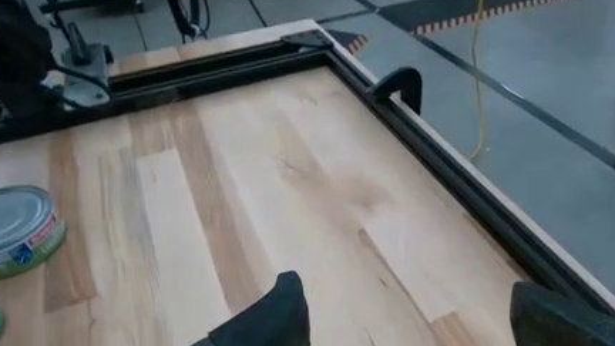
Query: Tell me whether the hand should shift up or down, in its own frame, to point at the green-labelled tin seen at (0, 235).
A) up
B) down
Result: B
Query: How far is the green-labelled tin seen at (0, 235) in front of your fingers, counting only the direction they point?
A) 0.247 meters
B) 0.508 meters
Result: A
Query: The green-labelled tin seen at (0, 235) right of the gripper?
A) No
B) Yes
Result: A
